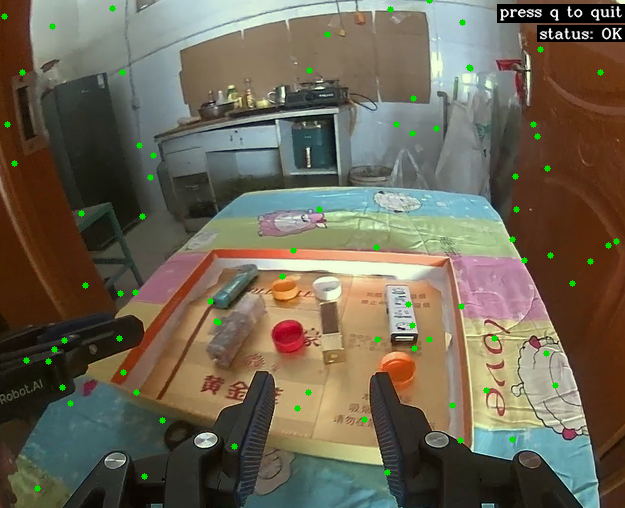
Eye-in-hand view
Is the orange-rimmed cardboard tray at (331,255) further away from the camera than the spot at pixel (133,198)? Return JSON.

{"value": false}

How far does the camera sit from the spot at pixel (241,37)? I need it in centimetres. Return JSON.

{"value_cm": 181.7}

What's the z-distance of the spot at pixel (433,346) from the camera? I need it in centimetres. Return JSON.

{"value_cm": 25.8}

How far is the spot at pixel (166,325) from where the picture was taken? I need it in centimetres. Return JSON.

{"value_cm": 30.9}

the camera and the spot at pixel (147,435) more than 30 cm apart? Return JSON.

{"value": false}

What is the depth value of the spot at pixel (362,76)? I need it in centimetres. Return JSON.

{"value_cm": 179.9}

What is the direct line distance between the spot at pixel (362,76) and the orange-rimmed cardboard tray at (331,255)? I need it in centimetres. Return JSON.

{"value_cm": 187.6}

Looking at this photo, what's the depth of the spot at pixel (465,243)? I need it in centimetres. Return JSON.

{"value_cm": 41.6}

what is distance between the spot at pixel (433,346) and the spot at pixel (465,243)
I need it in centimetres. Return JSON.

{"value_cm": 21.9}

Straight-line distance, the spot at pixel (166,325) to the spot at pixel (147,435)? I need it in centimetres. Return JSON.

{"value_cm": 12.7}

